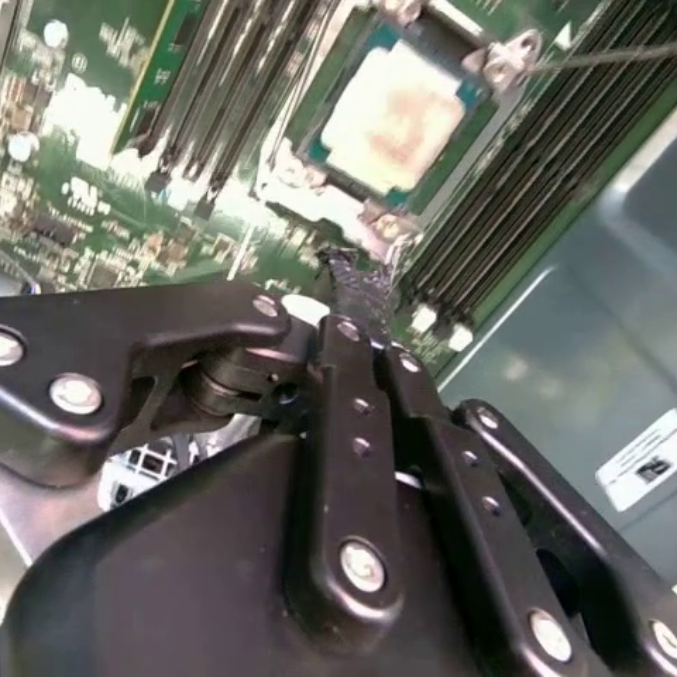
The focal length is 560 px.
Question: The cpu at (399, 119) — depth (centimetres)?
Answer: Approx. 21 centimetres

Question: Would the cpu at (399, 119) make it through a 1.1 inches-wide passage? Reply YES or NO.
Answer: NO

